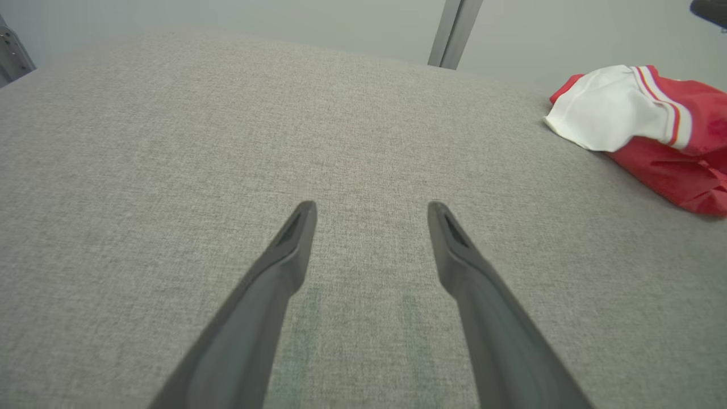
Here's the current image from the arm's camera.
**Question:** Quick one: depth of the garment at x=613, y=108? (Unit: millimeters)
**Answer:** I'd say 247 mm.

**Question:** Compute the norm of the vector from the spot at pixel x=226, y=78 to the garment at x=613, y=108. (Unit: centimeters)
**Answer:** The distance is about 36 cm.

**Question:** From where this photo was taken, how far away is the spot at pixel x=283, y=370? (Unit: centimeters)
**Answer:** The camera is 11 cm from the spot at pixel x=283, y=370.

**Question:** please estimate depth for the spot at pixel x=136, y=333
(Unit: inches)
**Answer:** The camera is 4 in from the spot at pixel x=136, y=333.

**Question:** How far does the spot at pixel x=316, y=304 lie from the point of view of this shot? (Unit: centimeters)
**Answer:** It's about 13 cm away.

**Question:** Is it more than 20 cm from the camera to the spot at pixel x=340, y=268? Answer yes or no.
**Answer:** no

